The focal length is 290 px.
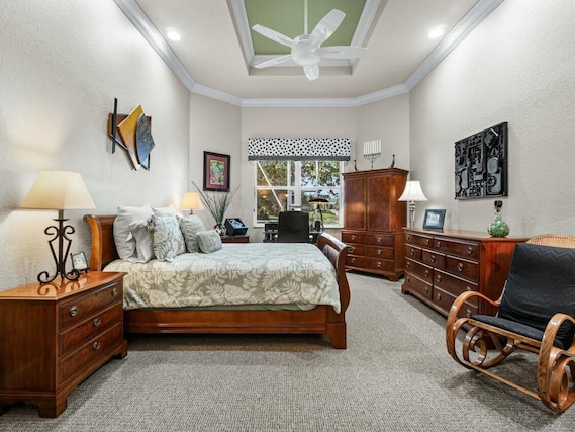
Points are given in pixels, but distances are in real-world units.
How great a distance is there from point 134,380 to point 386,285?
3.44 m

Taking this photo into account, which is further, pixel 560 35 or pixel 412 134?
pixel 412 134

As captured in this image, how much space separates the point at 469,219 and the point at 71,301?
382cm

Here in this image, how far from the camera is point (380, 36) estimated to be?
365cm

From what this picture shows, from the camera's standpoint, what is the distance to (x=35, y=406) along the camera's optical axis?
1.63 m

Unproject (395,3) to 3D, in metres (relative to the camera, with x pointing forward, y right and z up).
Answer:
(3.08, 1.13, 2.23)

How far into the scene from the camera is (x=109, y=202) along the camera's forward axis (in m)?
2.73

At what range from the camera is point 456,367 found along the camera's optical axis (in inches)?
82.7

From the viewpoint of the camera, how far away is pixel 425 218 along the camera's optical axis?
3913mm

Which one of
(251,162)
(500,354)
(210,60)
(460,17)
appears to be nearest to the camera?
(500,354)

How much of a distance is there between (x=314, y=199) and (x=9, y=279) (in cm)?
421

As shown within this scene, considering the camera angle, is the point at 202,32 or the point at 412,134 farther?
the point at 412,134

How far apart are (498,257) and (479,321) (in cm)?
76

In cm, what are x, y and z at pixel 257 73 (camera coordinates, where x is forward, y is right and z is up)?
(467, -49, 229)

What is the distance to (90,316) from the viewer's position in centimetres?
182

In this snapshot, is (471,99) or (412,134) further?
(412,134)

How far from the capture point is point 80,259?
6.69 feet

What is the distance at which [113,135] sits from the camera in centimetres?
275

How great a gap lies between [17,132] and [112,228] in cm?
97

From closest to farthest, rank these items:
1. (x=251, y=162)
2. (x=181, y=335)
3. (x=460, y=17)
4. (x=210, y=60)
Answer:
(x=181, y=335), (x=460, y=17), (x=210, y=60), (x=251, y=162)

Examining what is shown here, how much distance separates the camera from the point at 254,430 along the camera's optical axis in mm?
1495

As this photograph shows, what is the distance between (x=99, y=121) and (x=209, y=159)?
2542mm

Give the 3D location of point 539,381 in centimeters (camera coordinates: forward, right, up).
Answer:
(157, 134, -88)
